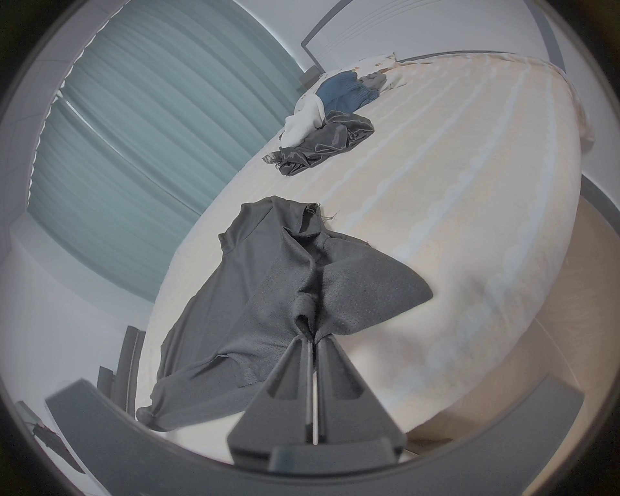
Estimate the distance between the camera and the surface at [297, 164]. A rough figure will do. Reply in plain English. The surface at [297, 164] sits about 37 cm away.
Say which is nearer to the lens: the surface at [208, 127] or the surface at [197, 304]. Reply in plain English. Closer: the surface at [197, 304]
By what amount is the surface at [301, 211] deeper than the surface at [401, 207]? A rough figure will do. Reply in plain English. It's 9 cm deeper.
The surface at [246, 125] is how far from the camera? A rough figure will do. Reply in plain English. Around 124 cm.
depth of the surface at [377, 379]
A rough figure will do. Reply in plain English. Maybe 10 cm.
